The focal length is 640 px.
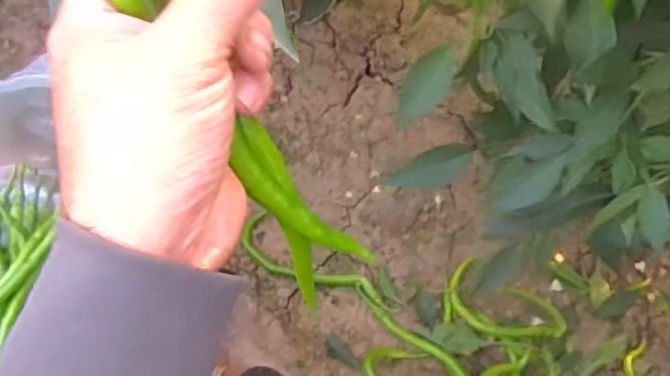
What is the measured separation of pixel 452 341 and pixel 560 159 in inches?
15.74

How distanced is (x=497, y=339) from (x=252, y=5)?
731mm

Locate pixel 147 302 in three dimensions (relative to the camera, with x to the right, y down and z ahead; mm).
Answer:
(-62, 38, 213)

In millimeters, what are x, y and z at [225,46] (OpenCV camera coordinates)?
(-37, -48, 218)

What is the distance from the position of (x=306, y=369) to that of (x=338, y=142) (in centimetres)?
34.5

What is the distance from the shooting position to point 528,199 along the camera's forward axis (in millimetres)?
533

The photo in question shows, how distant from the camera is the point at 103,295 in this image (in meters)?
0.21

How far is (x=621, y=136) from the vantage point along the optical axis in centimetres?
51.4

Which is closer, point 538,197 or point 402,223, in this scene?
point 538,197

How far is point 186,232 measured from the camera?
0.726 ft

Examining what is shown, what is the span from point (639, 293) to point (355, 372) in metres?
0.41

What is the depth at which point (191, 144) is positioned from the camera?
206 millimetres

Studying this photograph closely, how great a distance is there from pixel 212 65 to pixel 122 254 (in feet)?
0.22

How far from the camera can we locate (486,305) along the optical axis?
0.89 metres

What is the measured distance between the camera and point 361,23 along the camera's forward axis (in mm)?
1046

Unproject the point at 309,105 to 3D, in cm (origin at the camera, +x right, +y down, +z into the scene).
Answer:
(-4.0, -12.6, 98.2)

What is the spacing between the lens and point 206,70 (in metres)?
0.21

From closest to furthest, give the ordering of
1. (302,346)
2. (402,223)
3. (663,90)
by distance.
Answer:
(663,90)
(302,346)
(402,223)

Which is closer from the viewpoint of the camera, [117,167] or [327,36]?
[117,167]

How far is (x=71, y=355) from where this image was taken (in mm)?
204

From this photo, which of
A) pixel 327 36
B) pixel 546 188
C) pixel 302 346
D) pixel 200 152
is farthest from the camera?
pixel 327 36

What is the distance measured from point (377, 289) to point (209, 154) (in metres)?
0.69

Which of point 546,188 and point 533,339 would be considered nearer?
point 546,188
